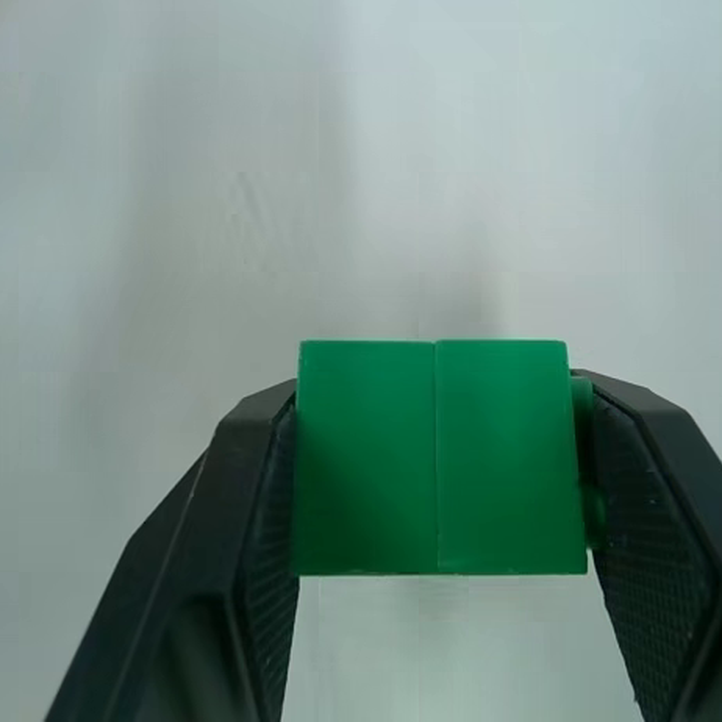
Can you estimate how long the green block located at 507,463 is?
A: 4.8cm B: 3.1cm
B
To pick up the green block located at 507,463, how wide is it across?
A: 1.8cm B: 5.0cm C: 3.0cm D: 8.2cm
A
